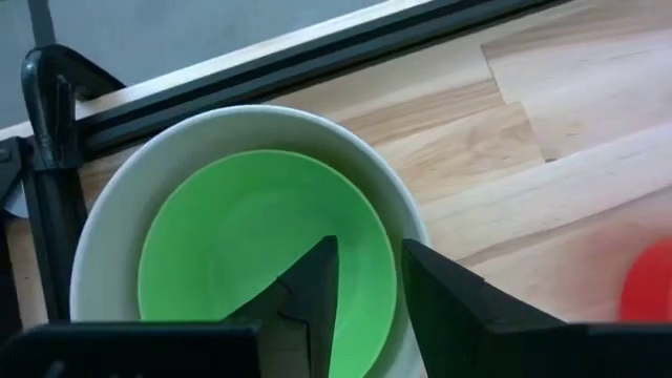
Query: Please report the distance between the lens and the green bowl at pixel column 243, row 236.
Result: 20.0 centimeters
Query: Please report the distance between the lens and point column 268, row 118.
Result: 14.8 centimeters
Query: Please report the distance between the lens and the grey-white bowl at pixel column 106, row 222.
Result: 14.6 centimeters
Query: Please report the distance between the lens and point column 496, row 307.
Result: 6.3 centimeters
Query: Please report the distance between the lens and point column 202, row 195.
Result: 17.9 centimeters
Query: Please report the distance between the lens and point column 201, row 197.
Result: 17.9 centimeters
